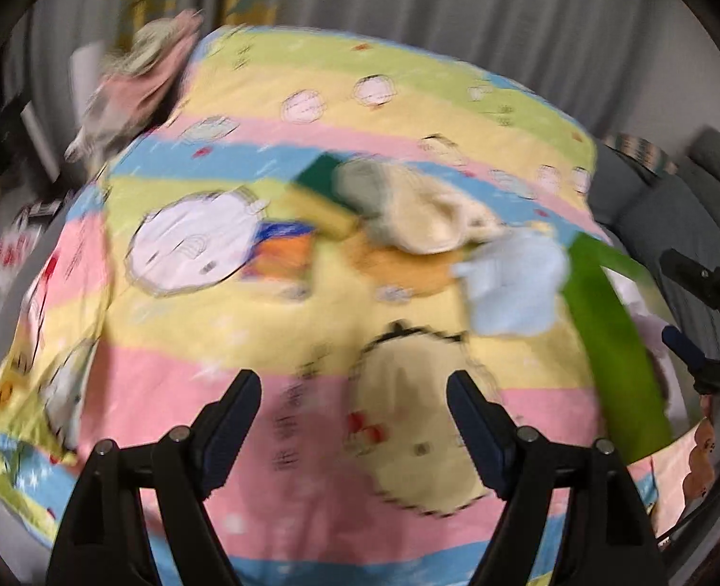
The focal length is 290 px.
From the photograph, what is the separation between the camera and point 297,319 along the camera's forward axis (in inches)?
8.57

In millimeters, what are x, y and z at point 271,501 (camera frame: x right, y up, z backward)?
(-49, -115, -127)

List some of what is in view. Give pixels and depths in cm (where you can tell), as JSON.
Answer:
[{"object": "green box", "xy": [608, 339]}, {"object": "green-and-yellow sponge", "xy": [322, 196], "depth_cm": 22.4}, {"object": "blue plush", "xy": [513, 287], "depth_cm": 20.6}, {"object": "cream cloth", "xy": [432, 214], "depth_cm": 24.1}]

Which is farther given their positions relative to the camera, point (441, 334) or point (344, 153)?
point (344, 153)

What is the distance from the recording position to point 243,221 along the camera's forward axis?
272 mm

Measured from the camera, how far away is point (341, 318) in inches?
8.85

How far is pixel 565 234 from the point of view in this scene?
42.6 cm

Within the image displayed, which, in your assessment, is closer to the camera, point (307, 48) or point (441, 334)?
point (441, 334)

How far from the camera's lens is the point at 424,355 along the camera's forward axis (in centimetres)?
21.8

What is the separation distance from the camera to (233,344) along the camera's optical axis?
0.194 m

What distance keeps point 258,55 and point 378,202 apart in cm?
49.2

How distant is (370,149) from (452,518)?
480mm

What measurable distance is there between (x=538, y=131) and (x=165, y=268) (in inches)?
29.32

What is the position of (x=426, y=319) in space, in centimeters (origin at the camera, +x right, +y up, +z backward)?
(5.6, -2.2, -24.0)

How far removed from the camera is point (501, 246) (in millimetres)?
223

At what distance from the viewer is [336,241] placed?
280mm

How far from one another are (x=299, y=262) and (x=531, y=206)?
17.38 inches

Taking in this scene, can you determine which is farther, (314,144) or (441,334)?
(314,144)
